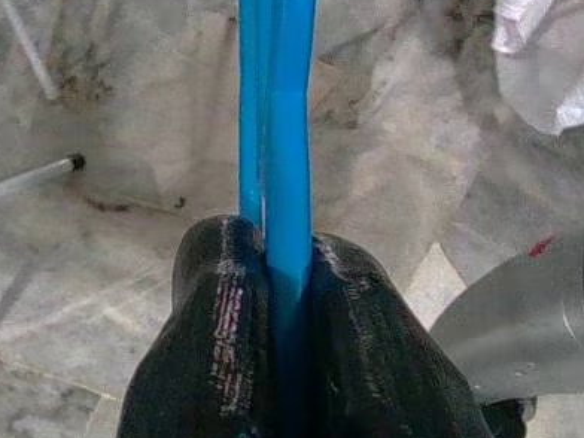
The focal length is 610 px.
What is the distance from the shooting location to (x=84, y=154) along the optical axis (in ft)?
3.425

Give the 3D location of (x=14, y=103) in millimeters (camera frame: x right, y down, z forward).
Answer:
(-531, -221, 1100)

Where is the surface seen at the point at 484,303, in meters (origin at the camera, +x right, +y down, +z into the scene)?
(0.122, 0.054, 0.397)

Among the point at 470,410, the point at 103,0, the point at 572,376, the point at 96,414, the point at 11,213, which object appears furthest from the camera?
the point at 103,0

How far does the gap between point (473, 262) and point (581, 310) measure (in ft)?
2.160

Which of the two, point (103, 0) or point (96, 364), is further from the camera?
point (103, 0)

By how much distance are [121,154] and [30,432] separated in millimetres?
485

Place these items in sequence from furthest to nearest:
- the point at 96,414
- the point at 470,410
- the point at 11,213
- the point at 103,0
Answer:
the point at 103,0 > the point at 11,213 > the point at 96,414 > the point at 470,410

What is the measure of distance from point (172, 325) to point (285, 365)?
1.5 cm

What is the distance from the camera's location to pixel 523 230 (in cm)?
101.0

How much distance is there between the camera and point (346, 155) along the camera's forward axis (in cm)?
107.5

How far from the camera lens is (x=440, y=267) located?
37.96 inches

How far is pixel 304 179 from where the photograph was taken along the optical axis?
0.264 feet

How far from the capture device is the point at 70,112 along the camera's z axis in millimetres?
1095

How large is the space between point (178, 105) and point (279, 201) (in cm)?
107.9

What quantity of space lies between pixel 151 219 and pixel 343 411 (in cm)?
94.5

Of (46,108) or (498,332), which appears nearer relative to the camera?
(498,332)

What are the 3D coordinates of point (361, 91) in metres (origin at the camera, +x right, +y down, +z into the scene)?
(0.128, -0.241, 1.160)

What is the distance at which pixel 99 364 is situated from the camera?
33.36 inches

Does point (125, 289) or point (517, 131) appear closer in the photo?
point (125, 289)

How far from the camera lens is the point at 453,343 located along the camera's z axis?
0.423m

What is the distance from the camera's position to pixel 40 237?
0.949m

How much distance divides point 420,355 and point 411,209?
972 mm
